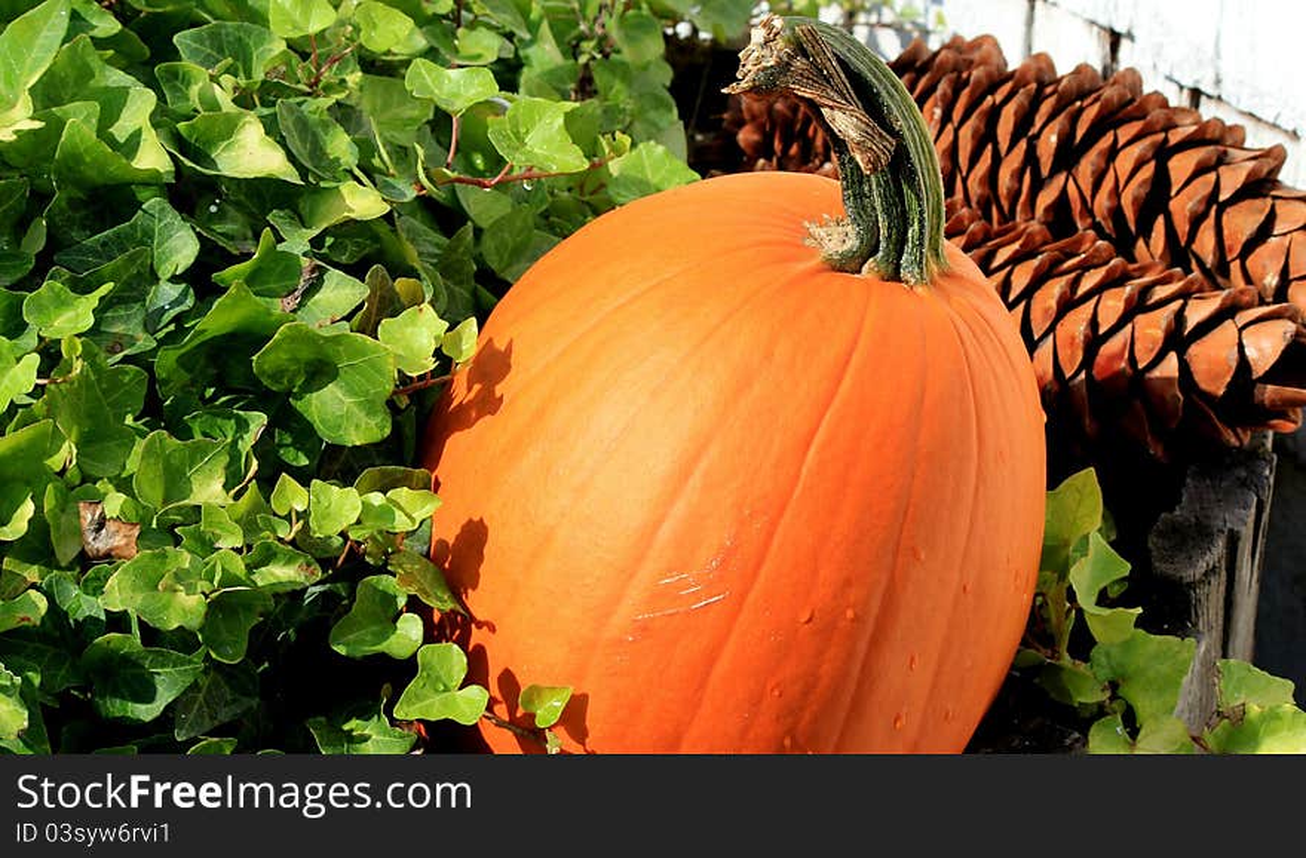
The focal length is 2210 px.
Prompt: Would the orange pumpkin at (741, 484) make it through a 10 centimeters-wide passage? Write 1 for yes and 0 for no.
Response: 0

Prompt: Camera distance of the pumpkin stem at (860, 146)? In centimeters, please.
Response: 88.9 centimeters.

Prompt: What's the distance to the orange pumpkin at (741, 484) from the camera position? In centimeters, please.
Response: 85.8 centimeters.

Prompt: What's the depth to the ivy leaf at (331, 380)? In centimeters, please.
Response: 88.4 centimeters.

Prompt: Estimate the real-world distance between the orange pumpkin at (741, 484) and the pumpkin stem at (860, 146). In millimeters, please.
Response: 147 millimeters.

